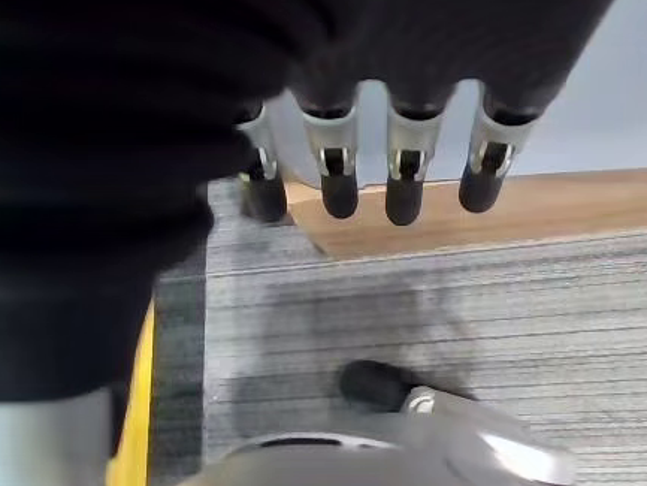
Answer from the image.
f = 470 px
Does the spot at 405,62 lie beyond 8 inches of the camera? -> No
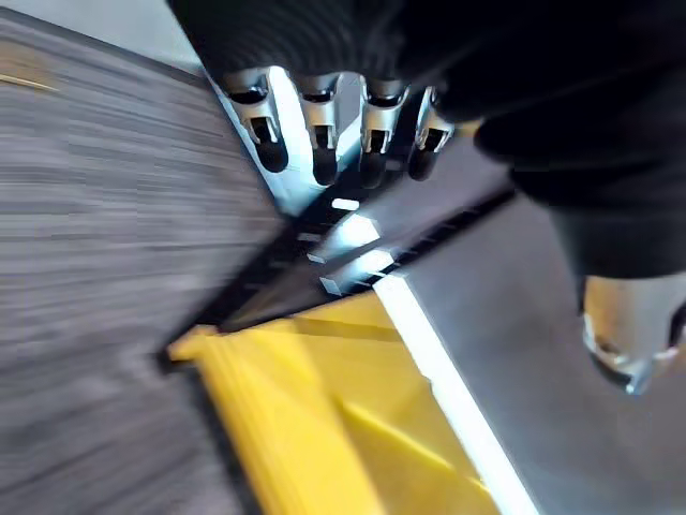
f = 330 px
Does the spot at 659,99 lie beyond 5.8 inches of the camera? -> No
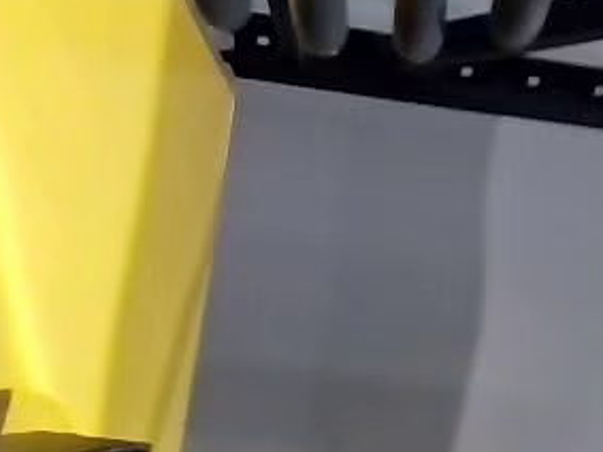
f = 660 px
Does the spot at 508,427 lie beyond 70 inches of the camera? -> No
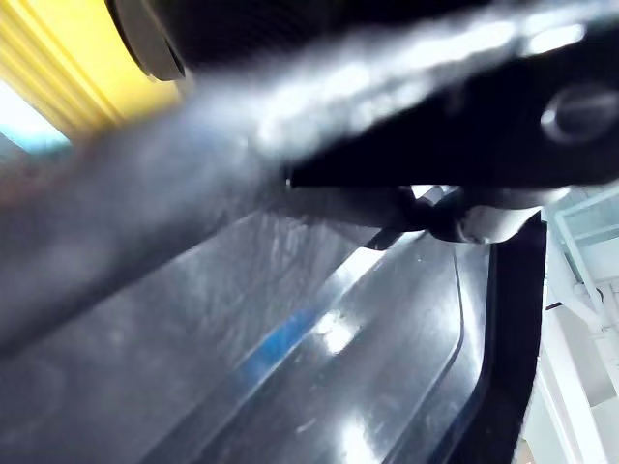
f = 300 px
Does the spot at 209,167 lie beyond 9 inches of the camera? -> No
